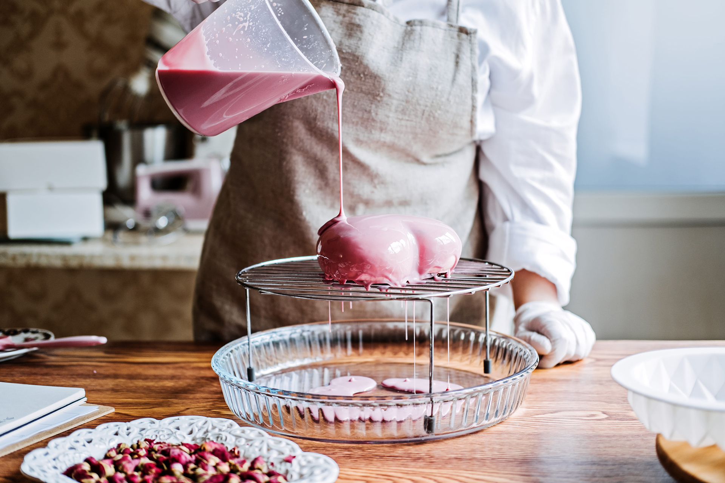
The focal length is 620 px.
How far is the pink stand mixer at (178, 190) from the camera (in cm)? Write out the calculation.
Endpoints: (135, 184), (222, 184)
Physical size ≈ 28.5 cm
Size in pixels = 222 - 135 = 87 px
Depth = focal length × physical size / size in pixels = 620 × 28.5 / 87 = 203.1 cm
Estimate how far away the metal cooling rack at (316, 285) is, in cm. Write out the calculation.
Endpoints: (236, 276), (509, 281)
Physical size ≈ 31.3 cm
Size in pixels = √((509 - 236)² + (281 - 276)²) = 273 px
Depth = focal length × physical size / size in pixels = 620 × 31.3 / 273 = 71.1 cm
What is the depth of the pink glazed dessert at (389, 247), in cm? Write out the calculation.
Endpoints: (316, 253), (461, 246)
Physical size ≈ 16.9 cm
Size in pixels = √((461 - 316)² + (253 - 246)²) = 145 px
Depth = focal length × physical size / size in pixels = 620 × 16.9 / 145 = 72.3 cm
